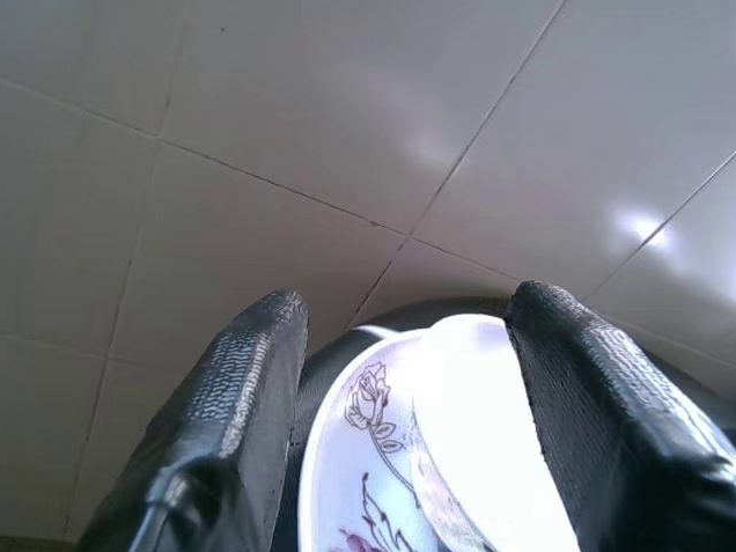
distance from camera to the plate at pixel (x=351, y=463) (m)? Reply in plain English.

Maybe 0.197m.

please estimate depth for pixel (x=347, y=229)
Answer in m. Reply in plain English.

It's roughly 0.362m from the lens.

Any idea how far pixel (x=220, y=376) is from the plate at pixel (x=351, y=463) (m)? Reply in plain English.

Roughly 0.147m.

distance from camera to pixel (x=236, y=235) (m)? Reply in plain English.

Close to 0.356m.

Is the gap between the camera and pixel (x=528, y=265) smaller than 0.5m?

Yep

Tell me if pixel (x=214, y=219) is farther away than pixel (x=316, y=112).

Yep

